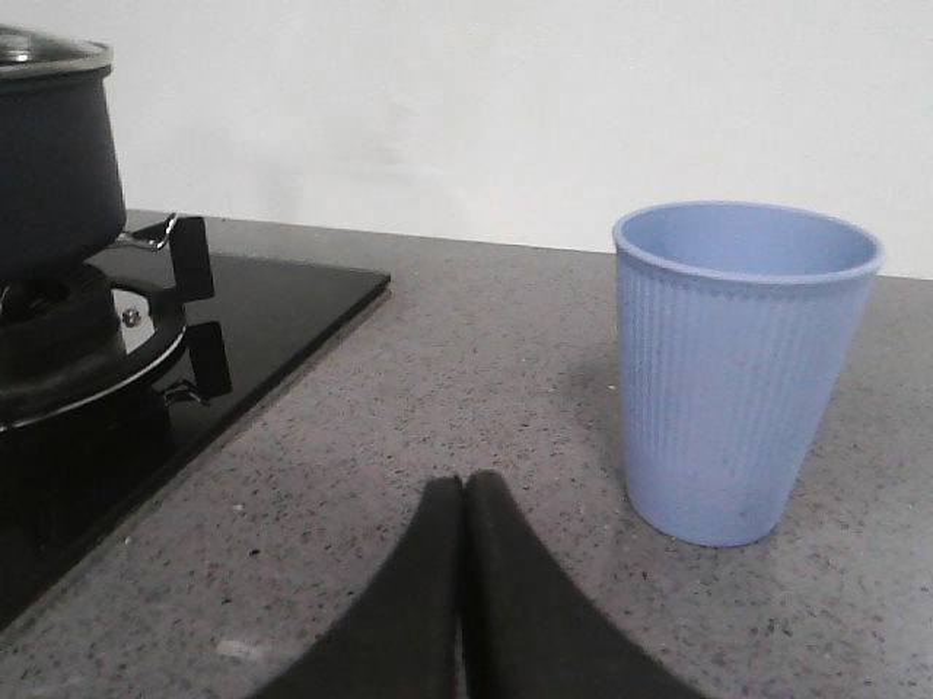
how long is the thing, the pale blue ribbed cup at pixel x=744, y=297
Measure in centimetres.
Approximately 12.0 cm.

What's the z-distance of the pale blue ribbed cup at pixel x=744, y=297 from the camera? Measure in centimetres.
It's 20.2 cm away.

